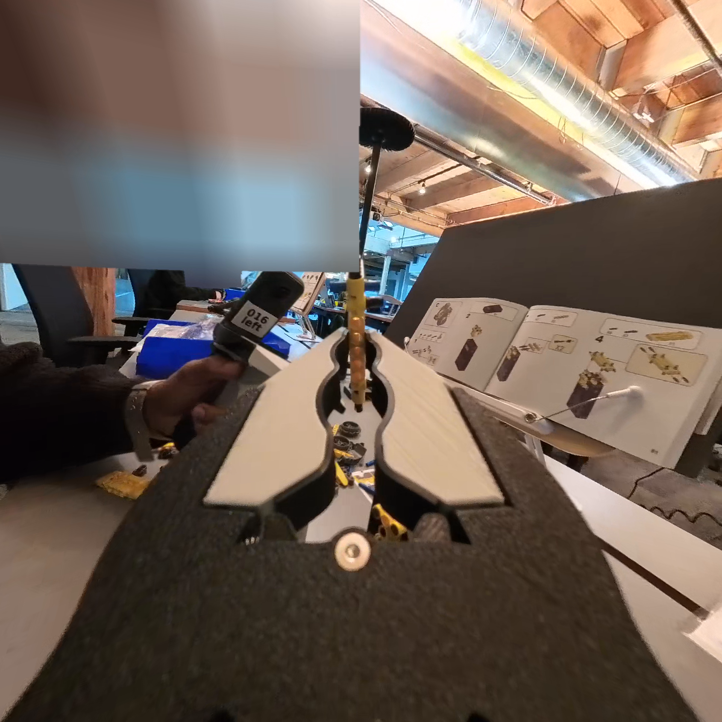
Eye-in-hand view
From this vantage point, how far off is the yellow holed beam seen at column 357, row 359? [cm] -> The range from the camera to the yellow holed beam seen at column 357, row 359 is 14.1 cm.
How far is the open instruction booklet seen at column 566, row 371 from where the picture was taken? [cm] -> Looking through the camera, the open instruction booklet seen at column 566, row 371 is about 32.4 cm away.
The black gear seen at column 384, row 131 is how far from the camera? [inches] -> The black gear seen at column 384, row 131 appears at a camera distance of 67.6 in.
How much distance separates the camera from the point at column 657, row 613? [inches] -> The depth of the point at column 657, row 613 is 11.0 in.
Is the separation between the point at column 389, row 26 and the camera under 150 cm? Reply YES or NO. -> NO
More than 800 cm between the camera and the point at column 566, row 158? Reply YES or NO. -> NO
